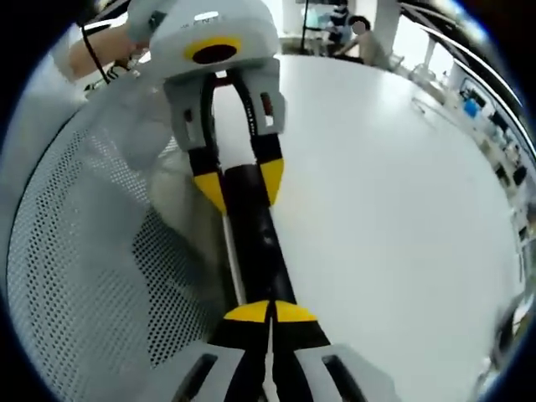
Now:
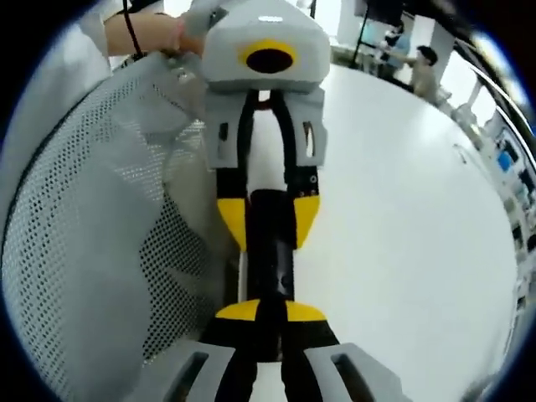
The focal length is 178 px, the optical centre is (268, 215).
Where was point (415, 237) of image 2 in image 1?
[388, 181]
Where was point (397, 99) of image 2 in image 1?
[350, 73]
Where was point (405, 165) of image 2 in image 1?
[364, 125]
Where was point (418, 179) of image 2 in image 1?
[379, 134]
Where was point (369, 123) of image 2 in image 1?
[324, 97]
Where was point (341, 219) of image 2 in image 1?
[310, 176]
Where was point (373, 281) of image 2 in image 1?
[357, 223]
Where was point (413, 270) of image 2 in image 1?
[394, 208]
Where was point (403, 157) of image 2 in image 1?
[361, 119]
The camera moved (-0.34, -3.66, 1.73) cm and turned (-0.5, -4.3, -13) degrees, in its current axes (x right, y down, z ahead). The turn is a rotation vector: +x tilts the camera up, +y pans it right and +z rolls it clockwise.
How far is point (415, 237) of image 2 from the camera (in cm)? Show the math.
In image 1: (388, 181)
Lens distortion: too large to triangulate
Depth ~ 16.5 cm
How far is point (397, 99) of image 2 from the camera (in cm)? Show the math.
In image 1: (350, 73)
Lens distortion: too large to triangulate
Depth ~ 37.6 cm
